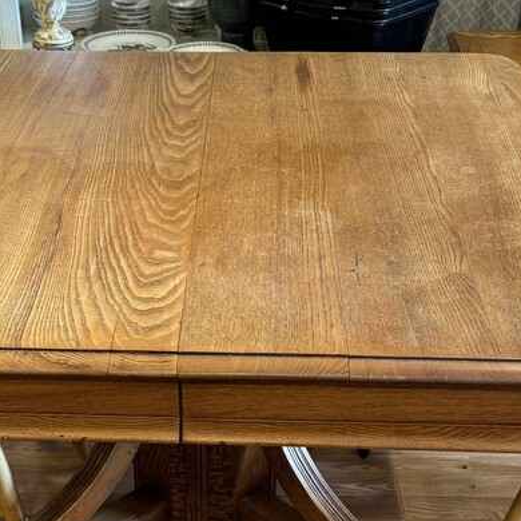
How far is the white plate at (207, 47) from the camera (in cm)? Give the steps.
Edges: (169, 49), (245, 49)
Actual size ≈ 18.9 cm
Size in pixels = 245 − 169 = 76 px
Focal length ≈ 1020 px
Depth = focal length × actual size / size in pixels = 1020 × 18.9 / 76 = 253.7 cm
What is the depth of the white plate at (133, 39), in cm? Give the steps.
Edges: (80, 41), (175, 41)
Actual size ≈ 24.0 cm
Size in pixels = 175 − 80 = 95 px
Depth = focal length × actual size / size in pixels = 1020 × 24.0 / 95 = 257.7 cm
